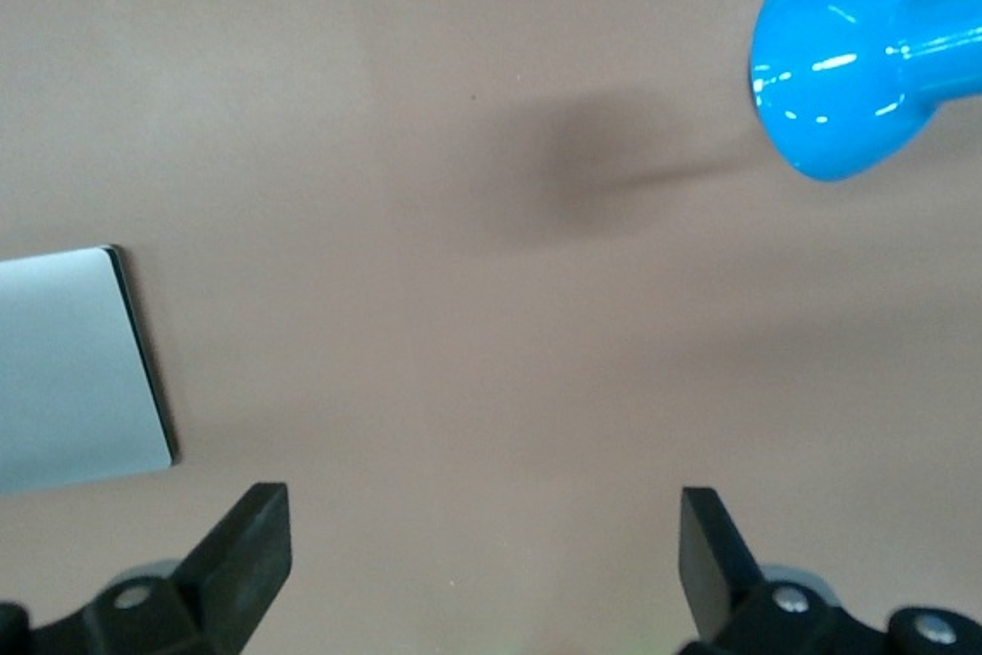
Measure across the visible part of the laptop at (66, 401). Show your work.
Real span ≈ 21.5 cm
Opposite edges: (44, 255), (79, 482)
Span in the image = sqrt((79 - 44)^2 + (482 - 255)^2) = 230 px
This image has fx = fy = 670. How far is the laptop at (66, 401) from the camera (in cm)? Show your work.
Distance = focal length * real span / span in the image = 670 * 21.5 / 230 = 62.6 cm
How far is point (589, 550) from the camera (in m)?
0.65
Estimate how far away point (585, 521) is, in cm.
64.7
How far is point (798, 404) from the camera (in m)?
0.63
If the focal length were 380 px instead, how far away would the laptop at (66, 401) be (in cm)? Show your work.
Distance = focal length * real span / span in the image = 380 * 21.5 / 230 = 35.5 cm
